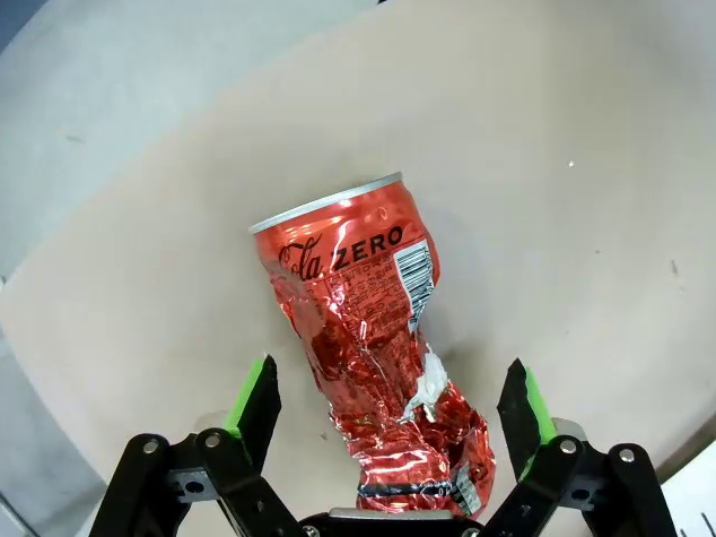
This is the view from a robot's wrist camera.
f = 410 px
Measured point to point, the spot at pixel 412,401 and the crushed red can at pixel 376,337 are 1.0 in apart.
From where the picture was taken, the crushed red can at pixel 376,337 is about 4.6 in away.
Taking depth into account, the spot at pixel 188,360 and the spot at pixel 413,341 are 4.0 in apart.
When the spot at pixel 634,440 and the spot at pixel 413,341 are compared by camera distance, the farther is the spot at pixel 634,440.
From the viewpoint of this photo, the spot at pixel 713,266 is 6.5 in away.
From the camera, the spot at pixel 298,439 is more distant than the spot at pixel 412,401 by 2.0 in.
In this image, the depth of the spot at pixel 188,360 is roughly 6.5 in.
